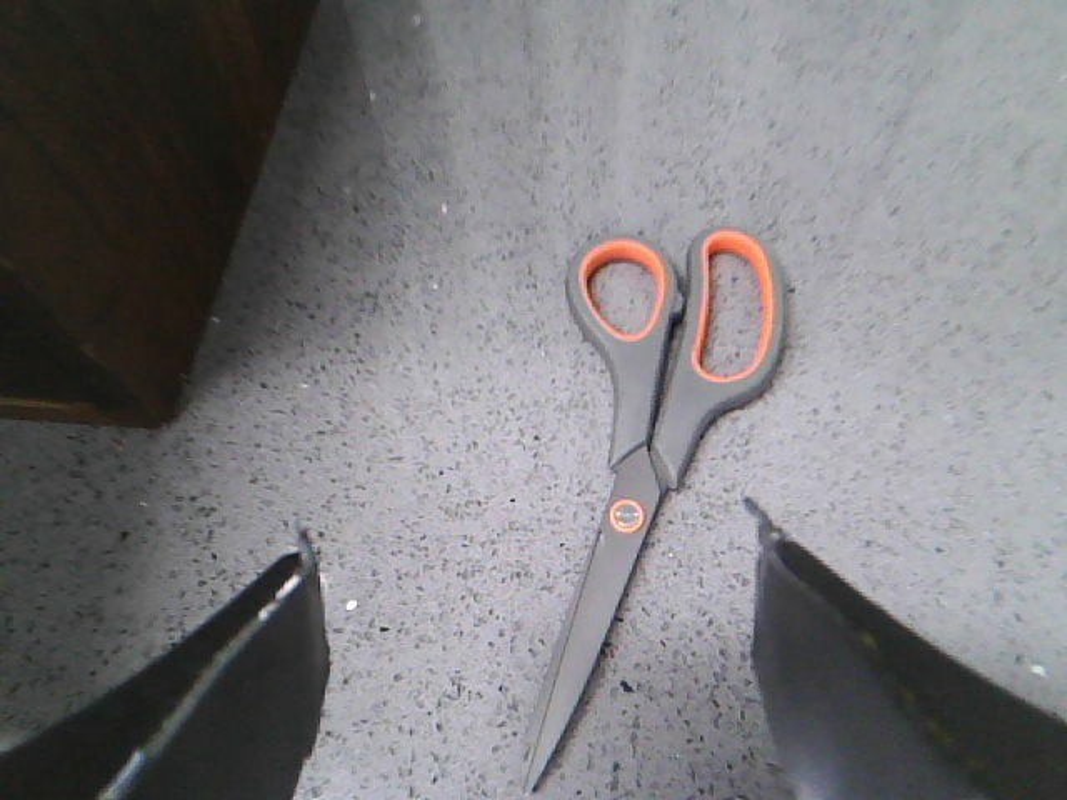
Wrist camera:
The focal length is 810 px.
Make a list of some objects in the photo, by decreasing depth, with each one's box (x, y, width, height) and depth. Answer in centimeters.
gray and orange scissors: [525, 230, 260, 562]; 26.9 cm
dark brown wooden box: [0, 0, 315, 425]; 24.4 cm

